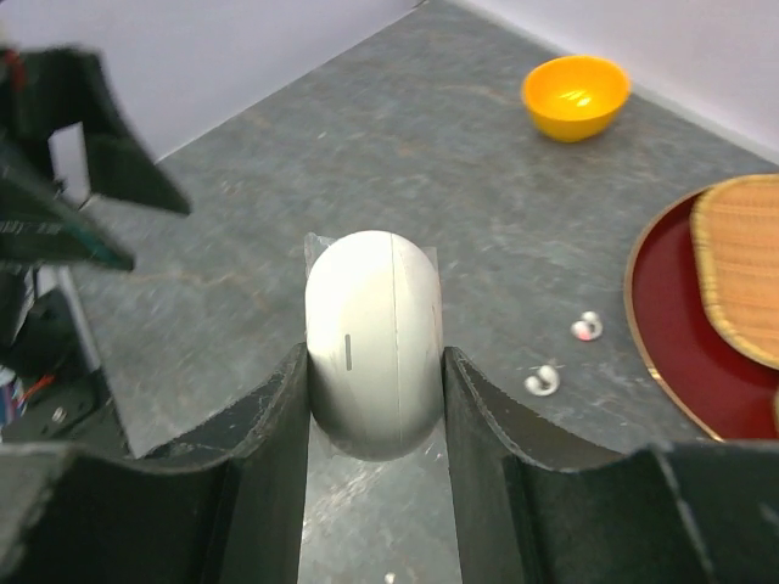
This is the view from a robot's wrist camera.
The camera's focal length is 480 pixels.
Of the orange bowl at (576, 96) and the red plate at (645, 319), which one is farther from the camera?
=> The orange bowl
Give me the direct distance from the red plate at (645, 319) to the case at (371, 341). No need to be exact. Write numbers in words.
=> Fifteen inches
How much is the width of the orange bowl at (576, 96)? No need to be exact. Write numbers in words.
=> Four inches
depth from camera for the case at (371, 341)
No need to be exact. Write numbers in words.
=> Five inches
